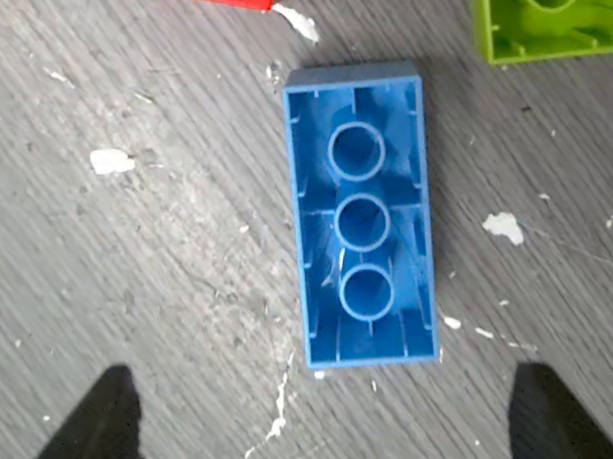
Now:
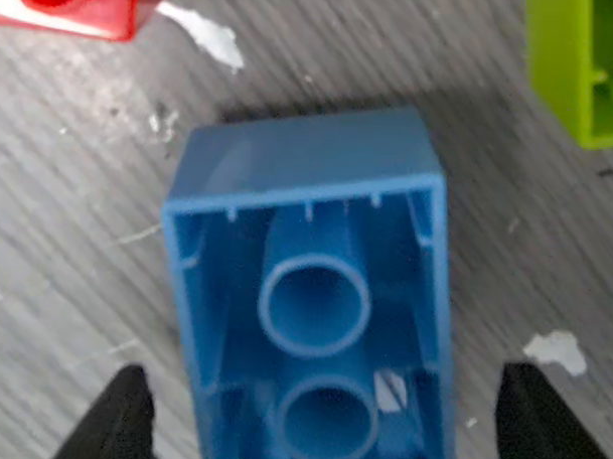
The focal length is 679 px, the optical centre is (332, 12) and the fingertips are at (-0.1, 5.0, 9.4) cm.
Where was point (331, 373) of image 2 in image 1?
[364, 192]
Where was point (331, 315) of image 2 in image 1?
[365, 159]
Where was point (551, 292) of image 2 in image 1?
[498, 186]
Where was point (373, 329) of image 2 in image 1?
[387, 172]
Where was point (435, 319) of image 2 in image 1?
[420, 156]
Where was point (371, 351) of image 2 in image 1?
[387, 189]
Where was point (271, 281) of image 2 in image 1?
[333, 136]
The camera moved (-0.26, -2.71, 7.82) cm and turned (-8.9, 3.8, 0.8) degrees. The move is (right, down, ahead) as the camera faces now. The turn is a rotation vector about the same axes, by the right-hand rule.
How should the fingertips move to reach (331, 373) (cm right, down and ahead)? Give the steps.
In image 1: (364, 192)
Lens distortion: small
Corrected for the turn = (364, 192) rotated by (8.9, -3.8, -0.8) degrees = (320, 82)
Disparity in y = 82 - 373 = -291 px
Pixels from centre = 82 - 12 = 70 px
Depth = (focal length × move down - pixels from centre × move ahead) / disparity = (679 × (-2.71) - 70 × 7.82) / (-291) = (-1840.09 - 547.4) / (-291) = -2387.49 / (-291) = 8.2 cm
Right of the camera ≈ 0.0 cm
Down from the camera ≈ 4.1 cm
Offset = (right, down, depth) - fingertips = (0.0, 4.1, 8.2) - (-0.1, 5.0, 9.4) = (0.1, -0.9, -1.2) cm
Between the fingers? maybe
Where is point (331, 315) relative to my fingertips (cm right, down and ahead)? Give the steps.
In image 1: (365, 159)
Lens distortion: small
Corrected for the turn = (365, 159) rotated by (8.9, -3.8, -0.8) degrees = (321, 51)
Disparity in y = 51 - 315 = -264 px
Pixels from centre = 51 - 12 = 39 px
Depth = (focal length × move down - pixels from centre × move ahead) / disparity = (679 × (-2.71) - 39 × 7.82) / (-264) = (-1840.09 - 304.98) / (-264) = -2145.07 / (-264) = 8.1 cm
Right of the camera ≈ 0.0 cm
Down from the camera ≈ 3.4 cm
Offset = (right, down, depth) - fingertips = (0.0, 3.4, 8.1) - (-0.1, 5.0, 9.4) = (0.1, -1.6, -1.3) cm
Between the fingers? no
